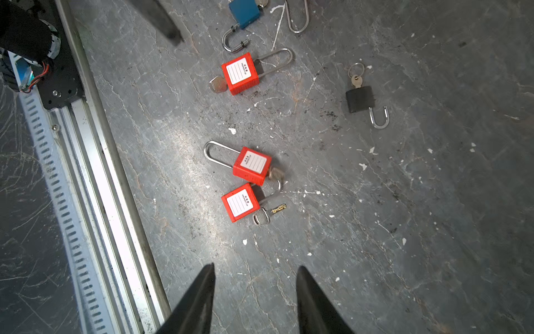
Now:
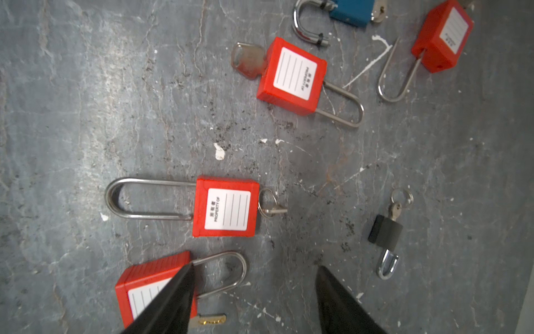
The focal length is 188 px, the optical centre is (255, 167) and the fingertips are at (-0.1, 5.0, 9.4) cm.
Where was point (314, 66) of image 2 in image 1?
[244, 60]
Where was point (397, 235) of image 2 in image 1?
[370, 94]
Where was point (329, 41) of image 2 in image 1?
[249, 39]
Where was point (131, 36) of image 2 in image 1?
[178, 115]
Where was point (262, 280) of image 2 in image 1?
[293, 176]
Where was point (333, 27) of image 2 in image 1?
[246, 31]
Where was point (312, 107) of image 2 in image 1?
[255, 76]
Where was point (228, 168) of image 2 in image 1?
[240, 134]
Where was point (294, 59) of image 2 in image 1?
[233, 65]
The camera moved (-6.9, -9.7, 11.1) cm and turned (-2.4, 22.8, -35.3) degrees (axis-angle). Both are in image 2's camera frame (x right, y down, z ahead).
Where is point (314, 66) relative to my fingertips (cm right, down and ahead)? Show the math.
Match in image 1: (244, 60)
Lens distortion: small, but non-square pixels can throw off triangulation
Estimated depth ≈ 14.3 cm
Right of the camera ≈ 4.5 cm
Down from the camera ≈ -7.2 cm
Offset = (right, down, depth) − fingertips = (4.5, -7.2, 14.3) − (-0.1, 5.0, 9.4) = (4.6, -12.2, 4.9) cm
Would the fingertips close on that exact spot? no
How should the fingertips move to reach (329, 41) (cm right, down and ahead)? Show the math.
Match in image 1: (249, 39)
Lens distortion: small, but non-square pixels can throw off triangulation
Estimated depth ≈ 16.7 cm
Right of the camera ≈ 6.7 cm
Down from the camera ≈ -10.5 cm
Offset = (right, down, depth) − fingertips = (6.7, -10.5, 16.7) − (-0.1, 5.0, 9.4) = (6.8, -15.5, 7.3) cm
Would the fingertips close on that exact spot? no
